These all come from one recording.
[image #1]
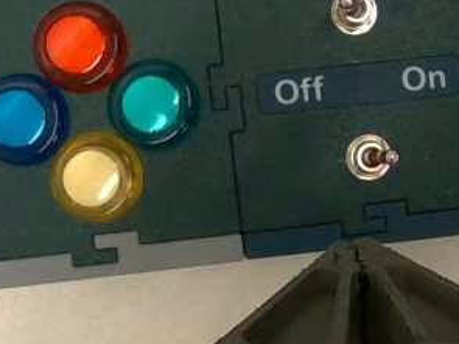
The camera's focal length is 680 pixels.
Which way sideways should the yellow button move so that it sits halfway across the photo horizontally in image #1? Right
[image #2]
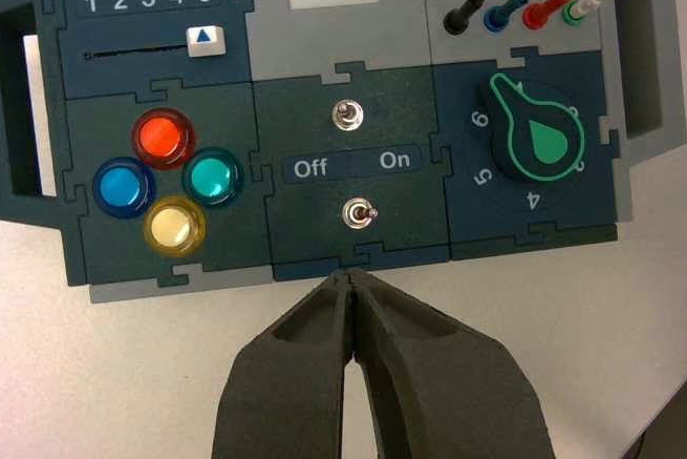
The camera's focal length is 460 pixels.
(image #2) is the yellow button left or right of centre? Left
